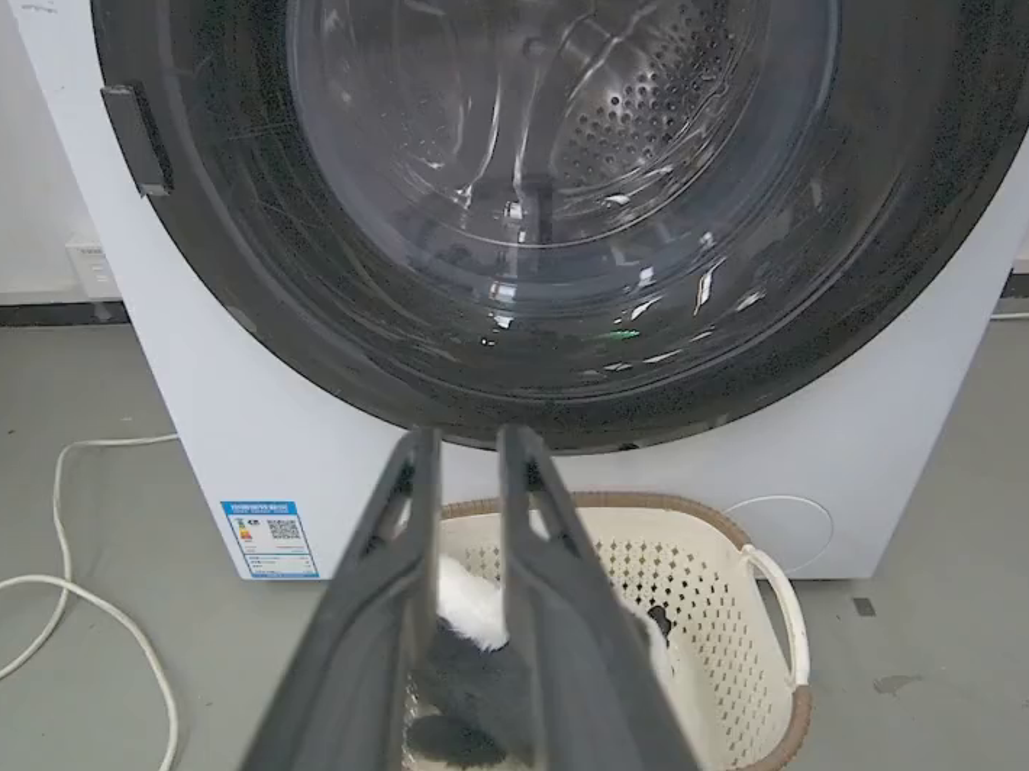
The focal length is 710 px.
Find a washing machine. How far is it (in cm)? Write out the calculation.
Pixel: (574, 170)
Edge pixels: (102, 241), (1019, 241)
Span in the image = 1019 - 102 = 917 px
Actual span ≈ 60.0 cm
Depth = focal length × actual span / span in the image = 710 × 60.0 / 917 = 46.5 cm
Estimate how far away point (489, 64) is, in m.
0.432
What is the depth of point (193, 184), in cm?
41.7
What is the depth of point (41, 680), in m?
0.666
